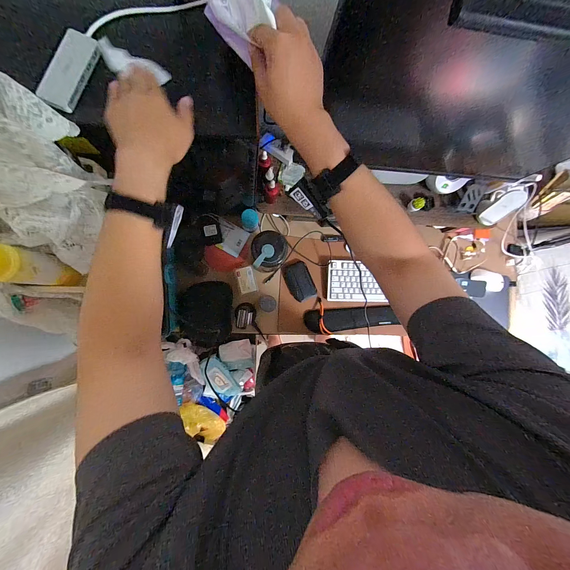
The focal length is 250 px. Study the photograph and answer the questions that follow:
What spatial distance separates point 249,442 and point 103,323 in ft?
0.707

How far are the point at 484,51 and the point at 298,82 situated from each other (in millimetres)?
956

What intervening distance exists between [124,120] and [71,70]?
0.147 meters

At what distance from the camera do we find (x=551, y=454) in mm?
170

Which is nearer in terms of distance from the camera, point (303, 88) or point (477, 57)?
point (303, 88)

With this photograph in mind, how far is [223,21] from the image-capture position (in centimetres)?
32.0

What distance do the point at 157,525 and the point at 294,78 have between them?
1.586 feet

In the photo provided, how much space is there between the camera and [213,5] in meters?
0.312

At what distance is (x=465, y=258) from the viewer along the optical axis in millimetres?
863

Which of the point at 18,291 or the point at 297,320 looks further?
the point at 297,320

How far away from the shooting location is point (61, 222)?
11.67 inches

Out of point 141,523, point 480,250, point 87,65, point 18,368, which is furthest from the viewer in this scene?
point 480,250

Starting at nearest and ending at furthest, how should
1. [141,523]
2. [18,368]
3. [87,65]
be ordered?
[141,523]
[87,65]
[18,368]

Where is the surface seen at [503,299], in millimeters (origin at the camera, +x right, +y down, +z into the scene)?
(761, 49, 852)

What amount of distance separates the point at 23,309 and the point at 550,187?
1.422m

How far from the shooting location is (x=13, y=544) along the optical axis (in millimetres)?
427

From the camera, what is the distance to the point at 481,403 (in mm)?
212

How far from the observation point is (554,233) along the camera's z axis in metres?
1.144

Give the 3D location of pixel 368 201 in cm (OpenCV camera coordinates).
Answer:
(11.4, -11.4, 33.4)

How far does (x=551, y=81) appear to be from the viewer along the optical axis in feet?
2.424

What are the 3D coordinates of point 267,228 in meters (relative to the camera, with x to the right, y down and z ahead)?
(-0.056, -0.184, 0.790)

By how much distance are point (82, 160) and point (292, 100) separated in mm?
331

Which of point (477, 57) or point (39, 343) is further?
point (477, 57)
